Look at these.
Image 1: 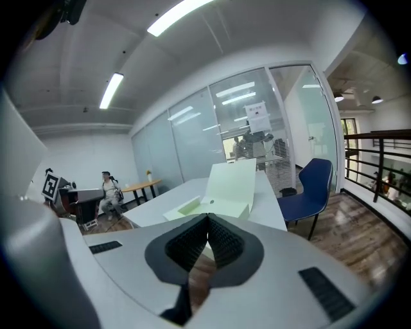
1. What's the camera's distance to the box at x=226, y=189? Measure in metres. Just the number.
0.54
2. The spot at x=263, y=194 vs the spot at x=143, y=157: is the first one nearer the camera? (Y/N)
Y
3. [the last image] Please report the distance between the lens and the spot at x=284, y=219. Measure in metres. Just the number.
0.61
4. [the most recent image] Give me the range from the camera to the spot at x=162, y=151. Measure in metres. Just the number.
2.34
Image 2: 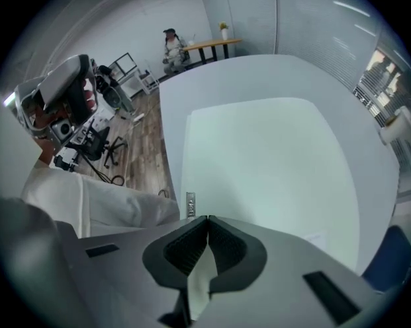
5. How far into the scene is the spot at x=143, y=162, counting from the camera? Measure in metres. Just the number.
1.30
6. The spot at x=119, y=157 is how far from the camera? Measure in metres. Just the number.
1.53
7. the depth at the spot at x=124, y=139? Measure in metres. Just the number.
1.67
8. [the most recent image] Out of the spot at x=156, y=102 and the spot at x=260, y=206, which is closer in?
spot at x=260, y=206
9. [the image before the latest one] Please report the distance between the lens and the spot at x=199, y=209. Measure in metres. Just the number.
0.52
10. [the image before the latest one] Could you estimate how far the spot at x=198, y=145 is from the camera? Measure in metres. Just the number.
1.88
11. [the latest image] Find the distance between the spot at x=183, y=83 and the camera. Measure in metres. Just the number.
0.35
